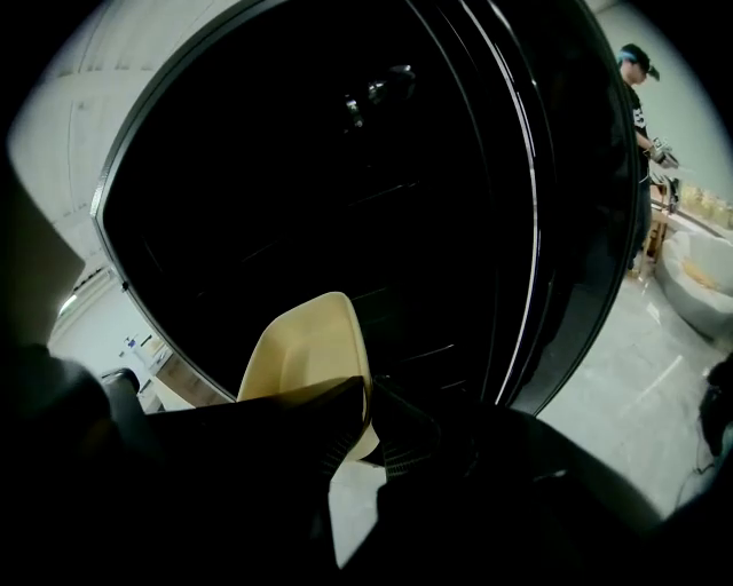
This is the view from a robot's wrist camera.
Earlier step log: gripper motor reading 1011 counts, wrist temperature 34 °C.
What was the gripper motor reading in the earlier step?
1011 counts
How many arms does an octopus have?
Eight arms
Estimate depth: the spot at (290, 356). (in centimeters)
Approximately 19.1 centimeters.
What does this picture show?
A fisheye view of a black gripper at a pale yellow plastic container in front of a large, glossy black object, with a person in a cap standing in a bright room off to the right.
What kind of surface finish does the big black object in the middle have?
Smooth and glossy
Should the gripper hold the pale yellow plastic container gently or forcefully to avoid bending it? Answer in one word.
Gently
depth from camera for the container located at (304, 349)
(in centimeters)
It's 18.9 centimeters away.
